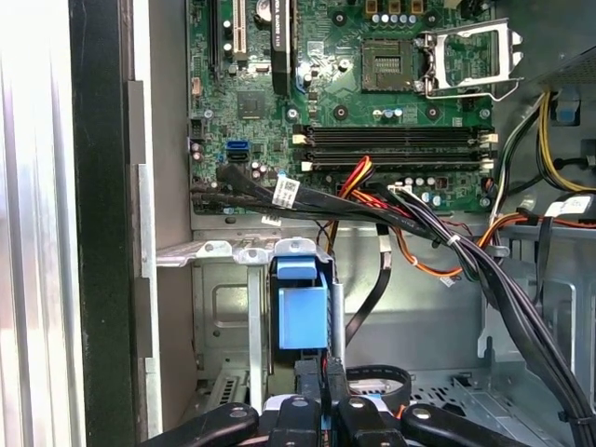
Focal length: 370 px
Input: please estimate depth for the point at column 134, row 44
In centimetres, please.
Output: 14.1cm.
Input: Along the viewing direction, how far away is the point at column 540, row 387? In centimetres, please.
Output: 25.2cm.
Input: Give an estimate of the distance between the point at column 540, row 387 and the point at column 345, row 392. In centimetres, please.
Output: 21.0cm.
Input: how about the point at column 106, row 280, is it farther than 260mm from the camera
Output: No.
